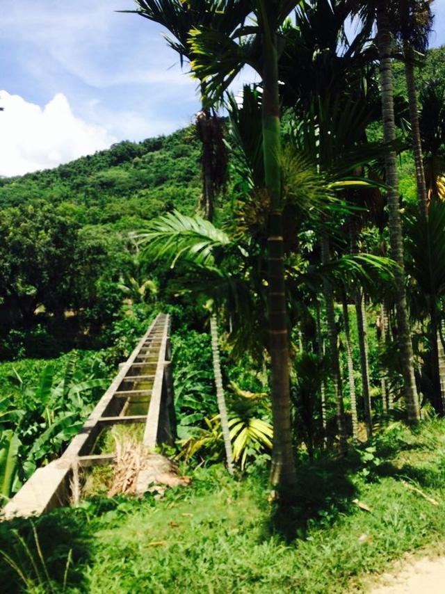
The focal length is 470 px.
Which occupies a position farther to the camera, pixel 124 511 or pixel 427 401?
pixel 427 401

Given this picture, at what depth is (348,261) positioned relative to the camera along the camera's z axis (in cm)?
471

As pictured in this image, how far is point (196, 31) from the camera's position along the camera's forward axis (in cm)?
446

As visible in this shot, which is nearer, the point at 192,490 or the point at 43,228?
the point at 192,490

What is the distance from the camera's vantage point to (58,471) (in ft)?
18.8

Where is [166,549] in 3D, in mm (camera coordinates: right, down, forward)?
(-453, 2044, 3783)

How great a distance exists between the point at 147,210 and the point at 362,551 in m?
51.4

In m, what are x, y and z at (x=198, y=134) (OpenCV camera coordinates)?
(-0.35, -2.37, 6.82)

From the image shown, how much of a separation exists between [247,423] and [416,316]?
328 centimetres

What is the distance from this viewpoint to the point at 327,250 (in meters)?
7.09

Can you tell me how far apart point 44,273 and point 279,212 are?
82.8 feet

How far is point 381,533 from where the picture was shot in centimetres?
389

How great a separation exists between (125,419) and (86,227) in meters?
32.3

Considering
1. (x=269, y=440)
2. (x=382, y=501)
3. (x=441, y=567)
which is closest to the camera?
(x=441, y=567)

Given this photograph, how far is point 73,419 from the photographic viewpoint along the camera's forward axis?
8414mm

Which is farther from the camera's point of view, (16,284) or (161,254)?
(16,284)

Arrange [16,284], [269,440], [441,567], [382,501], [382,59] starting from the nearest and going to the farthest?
[441,567] < [382,501] < [382,59] < [269,440] < [16,284]

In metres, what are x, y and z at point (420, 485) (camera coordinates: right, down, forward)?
(2.00, 1.91, 4.73)

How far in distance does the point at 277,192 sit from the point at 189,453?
18.1 feet

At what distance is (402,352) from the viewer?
21.5 ft

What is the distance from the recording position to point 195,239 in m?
4.81

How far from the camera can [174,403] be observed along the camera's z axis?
13242mm

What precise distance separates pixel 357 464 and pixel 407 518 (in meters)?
1.38
